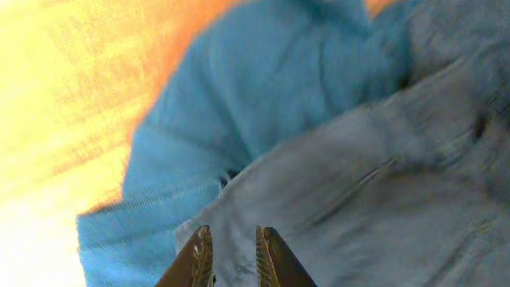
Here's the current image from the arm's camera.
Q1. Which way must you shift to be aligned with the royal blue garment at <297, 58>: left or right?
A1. right

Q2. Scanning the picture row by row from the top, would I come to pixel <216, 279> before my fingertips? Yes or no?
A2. No.

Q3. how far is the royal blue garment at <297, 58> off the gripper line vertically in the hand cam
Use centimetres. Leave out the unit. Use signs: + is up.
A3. 2

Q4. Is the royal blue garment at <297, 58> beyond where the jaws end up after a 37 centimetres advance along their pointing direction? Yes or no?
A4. No.

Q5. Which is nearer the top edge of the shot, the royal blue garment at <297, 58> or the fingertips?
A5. The royal blue garment at <297, 58>.

